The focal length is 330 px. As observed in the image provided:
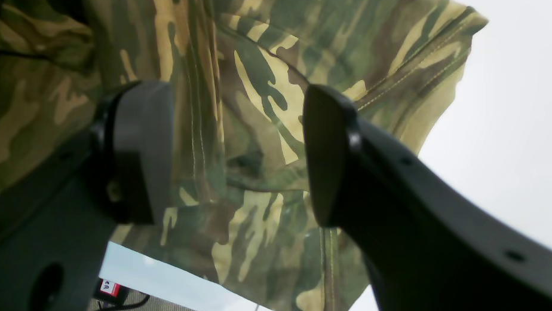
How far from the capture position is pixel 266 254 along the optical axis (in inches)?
7.35

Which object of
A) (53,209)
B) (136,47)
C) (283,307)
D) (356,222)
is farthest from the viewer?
(283,307)

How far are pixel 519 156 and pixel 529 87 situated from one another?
0.048 metres

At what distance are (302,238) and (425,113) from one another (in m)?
0.095

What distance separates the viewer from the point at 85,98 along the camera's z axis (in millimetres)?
160

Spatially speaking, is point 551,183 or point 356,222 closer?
point 356,222

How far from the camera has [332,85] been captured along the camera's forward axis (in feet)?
0.589

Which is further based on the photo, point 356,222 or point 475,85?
point 475,85

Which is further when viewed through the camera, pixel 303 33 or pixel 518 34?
pixel 518 34

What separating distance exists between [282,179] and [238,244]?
4.5 centimetres

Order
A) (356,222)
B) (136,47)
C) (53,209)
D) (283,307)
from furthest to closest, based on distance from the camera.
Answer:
1. (283,307)
2. (136,47)
3. (356,222)
4. (53,209)

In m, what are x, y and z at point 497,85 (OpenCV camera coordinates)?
(0.150, -0.049, 0.241)

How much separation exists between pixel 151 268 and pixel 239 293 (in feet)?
0.171

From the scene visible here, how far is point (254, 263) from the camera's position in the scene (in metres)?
0.187

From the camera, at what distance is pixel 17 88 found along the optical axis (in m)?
0.153

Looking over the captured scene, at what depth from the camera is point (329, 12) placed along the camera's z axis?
0.164m

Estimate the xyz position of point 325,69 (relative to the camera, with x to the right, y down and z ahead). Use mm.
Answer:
(26, -46, 176)

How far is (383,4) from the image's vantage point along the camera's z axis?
6.37 inches

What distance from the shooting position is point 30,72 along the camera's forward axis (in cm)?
15.3

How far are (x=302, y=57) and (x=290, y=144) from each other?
0.046 m

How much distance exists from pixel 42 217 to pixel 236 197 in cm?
11.8

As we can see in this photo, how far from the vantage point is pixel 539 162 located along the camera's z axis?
0.832ft

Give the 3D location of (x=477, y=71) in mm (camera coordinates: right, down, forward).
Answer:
(135, -58, 238)
